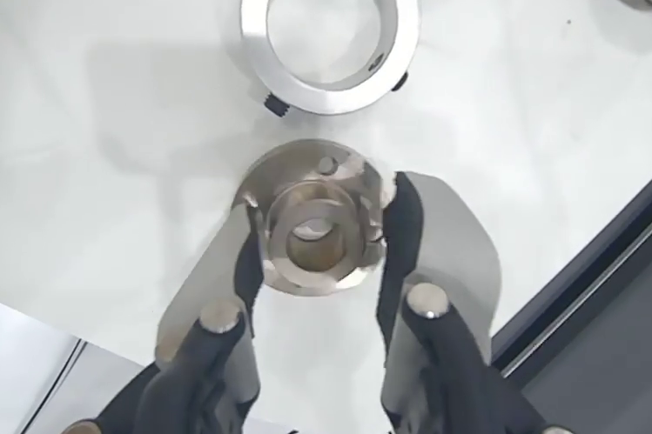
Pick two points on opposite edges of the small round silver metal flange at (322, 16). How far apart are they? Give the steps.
Physical span: about 4.8 cm
Opposite edges: (240, 16), (419, 16)
Apparent span = 419 - 240 = 179 px
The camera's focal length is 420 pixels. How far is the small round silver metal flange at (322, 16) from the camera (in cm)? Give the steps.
Depth = focal length * physical span / apparent span = 420 * 4.8 / 179 = 11.3 cm
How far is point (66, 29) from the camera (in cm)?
11.5
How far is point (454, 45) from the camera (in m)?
0.129
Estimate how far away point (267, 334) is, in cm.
16.8
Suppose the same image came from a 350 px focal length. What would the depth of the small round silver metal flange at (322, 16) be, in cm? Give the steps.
Depth = focal length * physical span / apparent span = 350 * 4.8 / 179 = 9.4 cm
